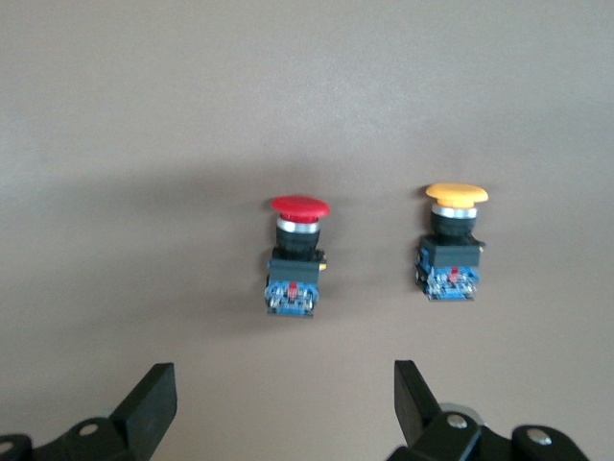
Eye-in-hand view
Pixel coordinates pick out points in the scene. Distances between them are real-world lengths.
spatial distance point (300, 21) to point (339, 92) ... 4.9 cm
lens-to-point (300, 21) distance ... 23.2 cm
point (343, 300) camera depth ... 27.9 cm
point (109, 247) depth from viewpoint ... 25.9 cm
